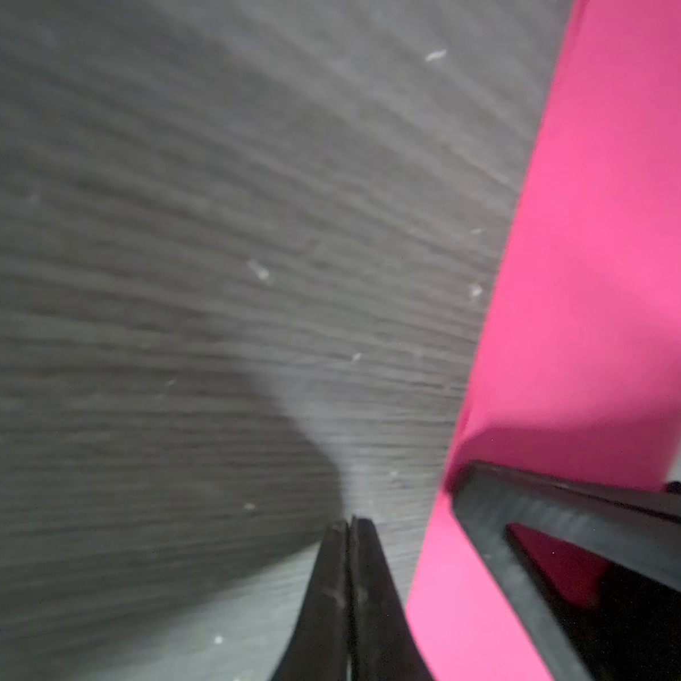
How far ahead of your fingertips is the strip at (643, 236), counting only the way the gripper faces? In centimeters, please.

Close to 4.7 centimeters.

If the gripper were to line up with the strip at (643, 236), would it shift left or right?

The strip at (643, 236)? right.

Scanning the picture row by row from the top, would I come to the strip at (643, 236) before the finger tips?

Yes.

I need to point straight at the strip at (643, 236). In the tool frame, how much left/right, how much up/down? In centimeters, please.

Shift 8.7 centimeters right and 6.1 centimeters up.

